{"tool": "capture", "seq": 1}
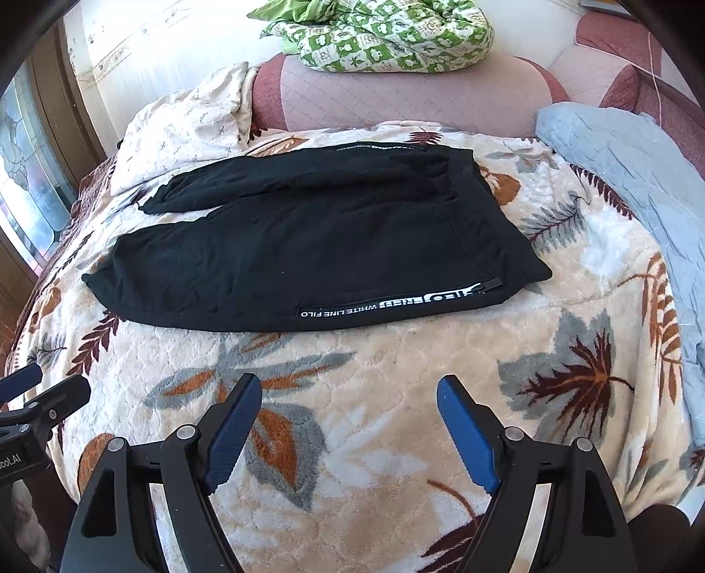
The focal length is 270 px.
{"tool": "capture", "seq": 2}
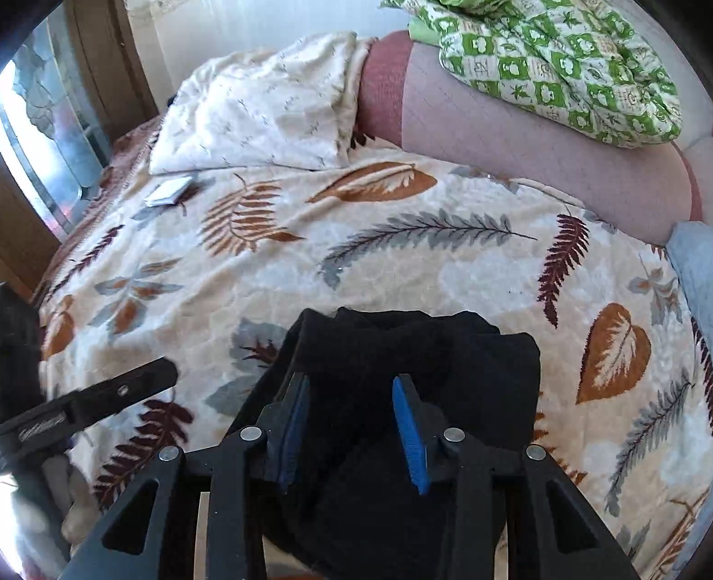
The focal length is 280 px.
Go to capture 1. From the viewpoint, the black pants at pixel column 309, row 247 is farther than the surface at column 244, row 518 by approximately 12.8cm.
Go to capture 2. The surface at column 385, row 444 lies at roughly 13.5cm from the camera.
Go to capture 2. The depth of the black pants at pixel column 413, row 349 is 16.5cm.
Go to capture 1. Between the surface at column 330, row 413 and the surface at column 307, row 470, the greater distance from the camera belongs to the surface at column 330, row 413.
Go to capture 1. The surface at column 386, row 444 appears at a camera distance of 14.2cm.
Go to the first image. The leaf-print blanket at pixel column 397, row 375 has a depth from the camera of 16.7cm.
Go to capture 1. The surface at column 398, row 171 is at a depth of 27.2cm.
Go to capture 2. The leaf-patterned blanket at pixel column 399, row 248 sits 28.8cm from the camera.
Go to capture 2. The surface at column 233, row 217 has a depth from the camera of 33.0cm.
